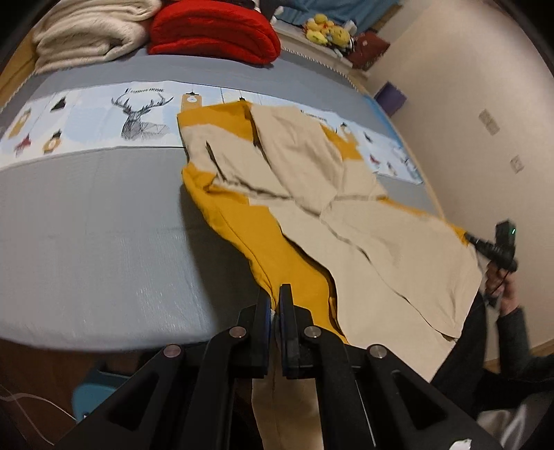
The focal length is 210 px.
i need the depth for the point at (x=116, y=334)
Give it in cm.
22.7

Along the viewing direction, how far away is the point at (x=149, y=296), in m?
0.277

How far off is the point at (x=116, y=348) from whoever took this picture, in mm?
217

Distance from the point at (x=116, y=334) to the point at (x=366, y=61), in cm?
192.0

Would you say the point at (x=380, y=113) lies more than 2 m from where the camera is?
No

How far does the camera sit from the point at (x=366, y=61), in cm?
109.4

